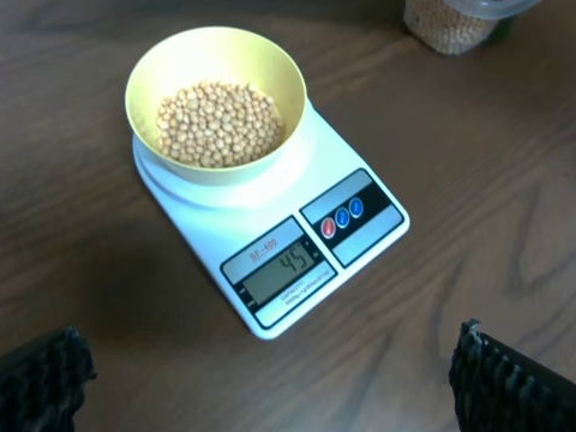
(1) So the gripper opens to 24cm. Is the pale-yellow bowl near (227, 54) narrow enough for it? Format: JSON
Solution: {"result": true}
(2) In the image, should the white scale near (286, 232) move up or down to reach the pale-yellow bowl near (227, 54)? Format: JSON
Solution: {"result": "up"}
(3) On screen, is the display positioned down or up compared with the pale-yellow bowl near (227, 54)? Format: JSON
Solution: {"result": "down"}
